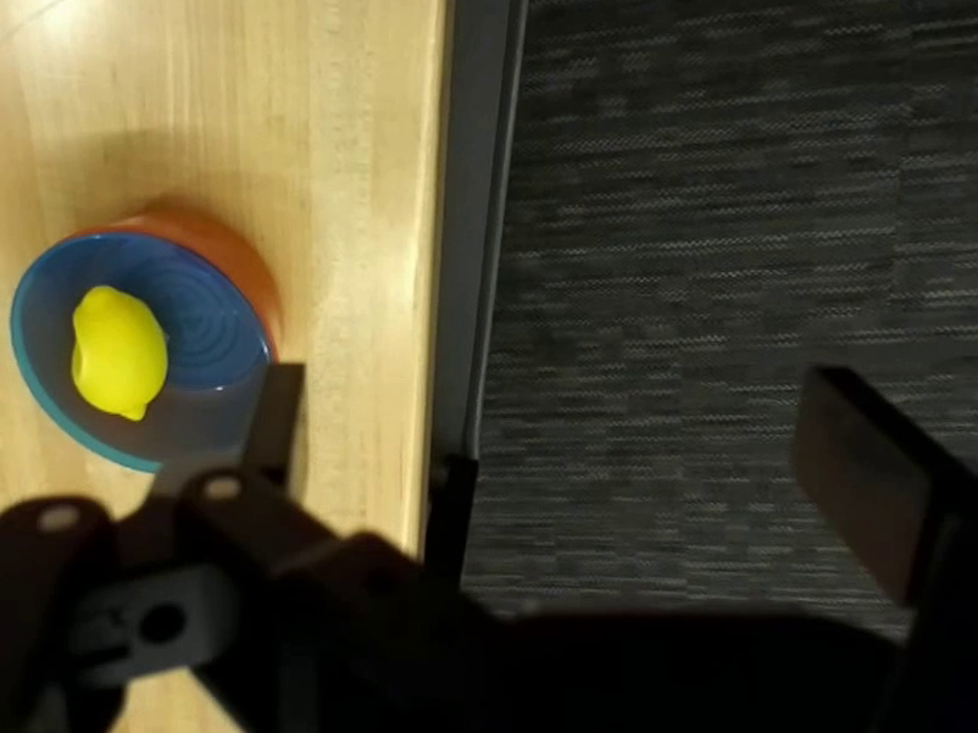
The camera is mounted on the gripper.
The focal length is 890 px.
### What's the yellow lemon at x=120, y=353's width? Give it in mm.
Something like 40 mm.

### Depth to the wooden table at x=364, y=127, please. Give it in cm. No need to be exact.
It's roughly 37 cm from the lens.

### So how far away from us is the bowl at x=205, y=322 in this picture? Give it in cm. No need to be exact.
It's 39 cm away.

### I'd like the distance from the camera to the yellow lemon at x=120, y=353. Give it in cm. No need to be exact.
38 cm or so.

